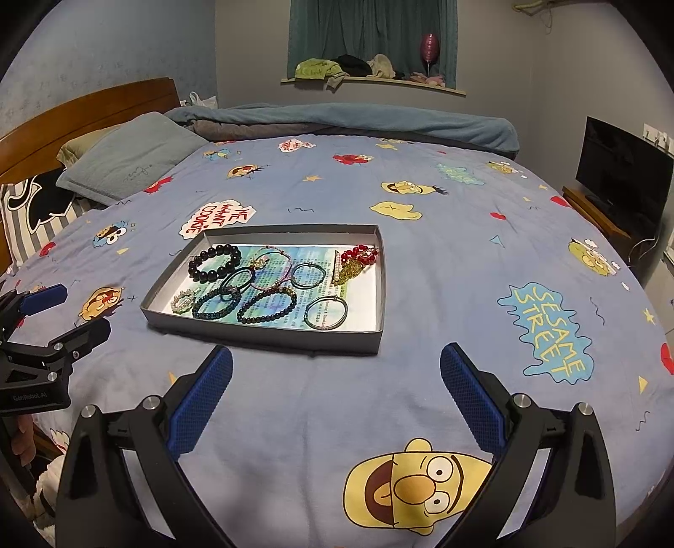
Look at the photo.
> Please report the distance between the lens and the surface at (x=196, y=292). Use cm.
32.7 centimeters
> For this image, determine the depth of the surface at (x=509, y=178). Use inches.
26.4 inches
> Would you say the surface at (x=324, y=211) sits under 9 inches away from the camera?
no
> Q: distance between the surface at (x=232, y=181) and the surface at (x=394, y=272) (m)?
0.557 meters
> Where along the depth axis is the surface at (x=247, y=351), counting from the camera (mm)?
249 millimeters
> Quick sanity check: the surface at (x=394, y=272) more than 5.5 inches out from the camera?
yes
